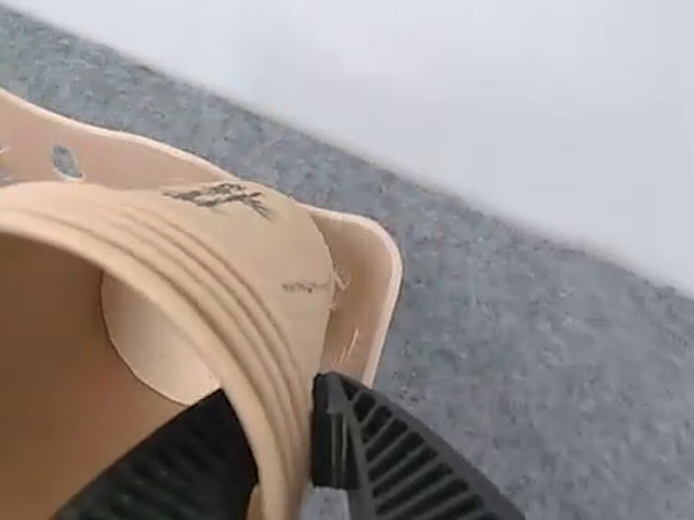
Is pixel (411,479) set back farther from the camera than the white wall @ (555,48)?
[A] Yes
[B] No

[B]

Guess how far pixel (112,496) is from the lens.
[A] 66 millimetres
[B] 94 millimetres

[B]

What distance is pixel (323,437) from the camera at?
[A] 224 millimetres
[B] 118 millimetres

[B]

